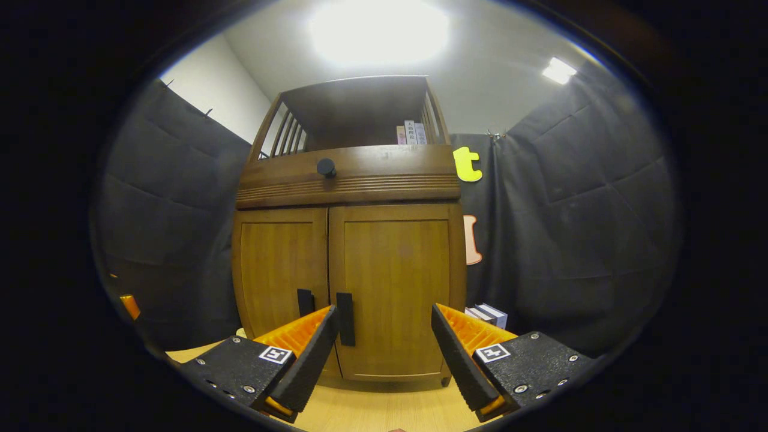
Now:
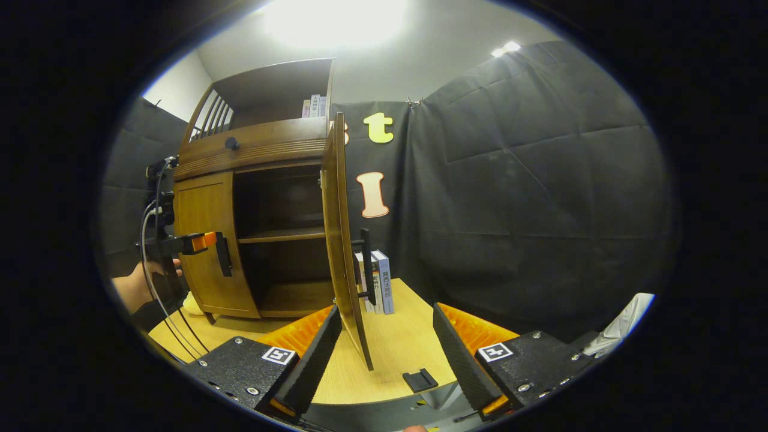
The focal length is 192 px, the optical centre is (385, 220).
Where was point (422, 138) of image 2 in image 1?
[515, 176]
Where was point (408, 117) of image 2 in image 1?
[492, 152]
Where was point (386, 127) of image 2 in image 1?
[473, 163]
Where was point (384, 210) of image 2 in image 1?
[477, 257]
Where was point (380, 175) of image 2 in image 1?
[473, 218]
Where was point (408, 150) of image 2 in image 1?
[499, 189]
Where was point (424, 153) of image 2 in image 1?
[520, 191]
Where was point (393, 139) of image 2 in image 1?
[483, 177]
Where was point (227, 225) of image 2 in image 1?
[317, 280]
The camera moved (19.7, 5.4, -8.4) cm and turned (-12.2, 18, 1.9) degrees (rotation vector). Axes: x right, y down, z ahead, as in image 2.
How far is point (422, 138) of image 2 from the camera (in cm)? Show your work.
Match in image 1: (515, 176)
Lens distortion: too large to triangulate
Depth ~ 106.0 cm
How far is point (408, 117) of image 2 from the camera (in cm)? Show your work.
Match in image 1: (492, 152)
Lens distortion: too large to triangulate
Depth ~ 124.7 cm
